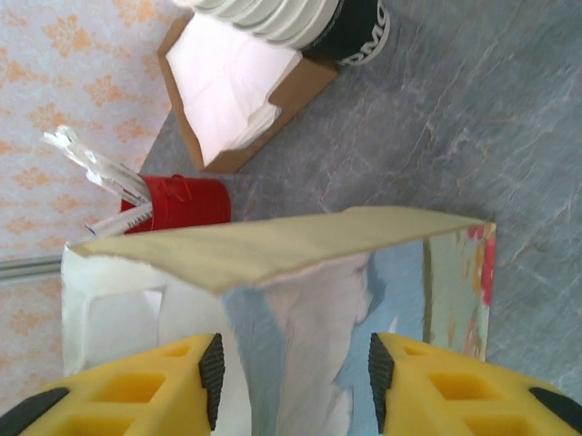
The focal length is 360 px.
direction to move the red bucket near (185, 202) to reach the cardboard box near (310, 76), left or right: right
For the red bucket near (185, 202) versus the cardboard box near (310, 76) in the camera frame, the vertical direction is down.
